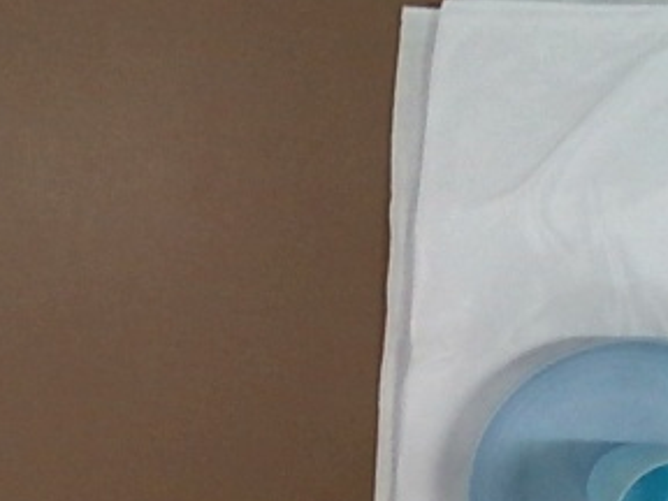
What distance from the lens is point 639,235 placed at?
0.585 m

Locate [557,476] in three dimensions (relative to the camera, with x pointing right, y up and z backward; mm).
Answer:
(142, -145, -579)

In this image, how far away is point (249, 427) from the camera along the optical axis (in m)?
0.583

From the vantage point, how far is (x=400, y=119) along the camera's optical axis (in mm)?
584

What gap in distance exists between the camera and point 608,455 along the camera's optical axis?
0.576 m

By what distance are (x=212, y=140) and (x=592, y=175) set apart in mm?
237

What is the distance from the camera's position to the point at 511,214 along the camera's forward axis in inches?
22.96

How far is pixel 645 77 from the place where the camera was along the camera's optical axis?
58.5cm

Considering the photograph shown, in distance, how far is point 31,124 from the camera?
582mm

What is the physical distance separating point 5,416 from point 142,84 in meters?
0.238

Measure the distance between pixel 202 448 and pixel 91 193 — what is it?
183 millimetres

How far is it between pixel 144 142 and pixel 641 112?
30.7cm

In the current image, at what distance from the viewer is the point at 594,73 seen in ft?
1.920

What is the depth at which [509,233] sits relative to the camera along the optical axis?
58.3cm

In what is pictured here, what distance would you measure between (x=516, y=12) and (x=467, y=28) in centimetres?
3.0

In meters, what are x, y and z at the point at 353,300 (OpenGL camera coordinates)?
(0.012, -0.033, -0.584)

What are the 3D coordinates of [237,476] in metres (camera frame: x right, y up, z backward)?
(-0.064, -0.150, -0.582)

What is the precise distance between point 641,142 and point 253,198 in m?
0.239
